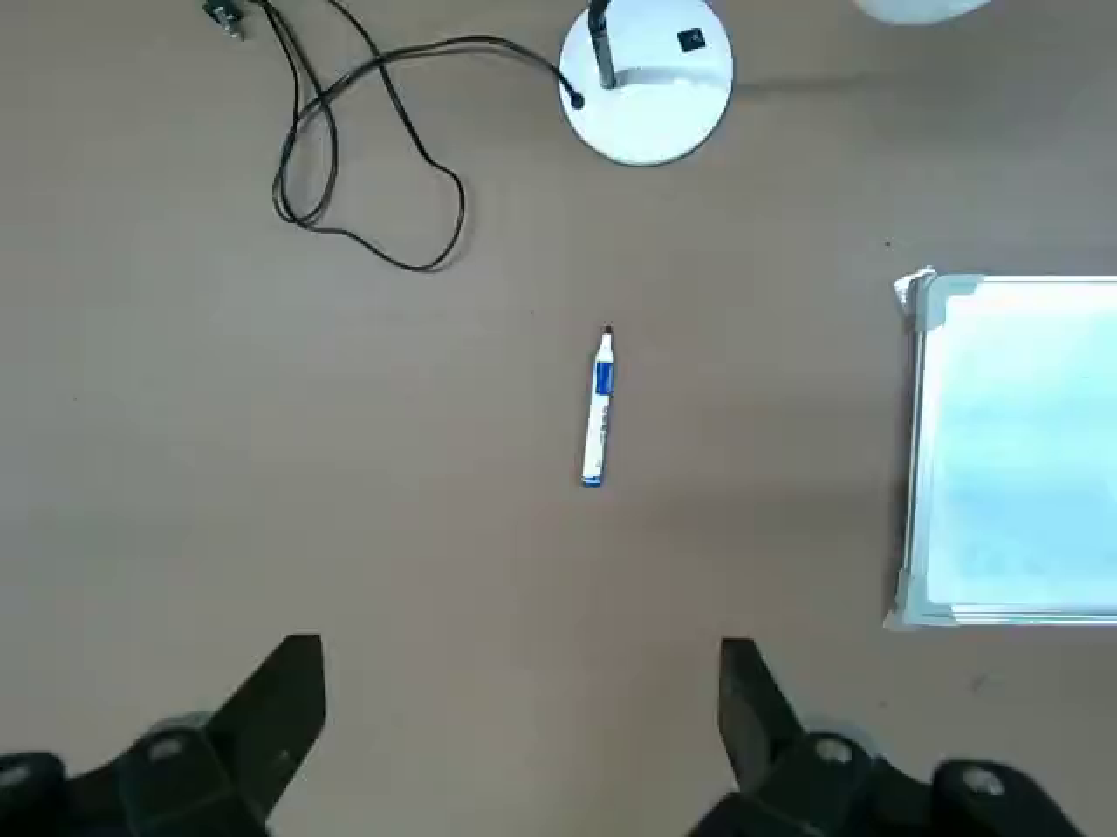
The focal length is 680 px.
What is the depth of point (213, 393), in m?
0.598
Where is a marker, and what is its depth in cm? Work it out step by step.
Pixel: (603, 365)
Endpoints: (591, 486), (609, 327)
Size in pixels = √((609 - 591)² + (486 - 327)²) = 160 px
Real size ≈ 13.6 cm
Distance from the camera = focal length · real size / size in pixels = 680 · 13.6 / 160 = 57.8 cm
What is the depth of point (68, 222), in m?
0.588
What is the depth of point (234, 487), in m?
0.606
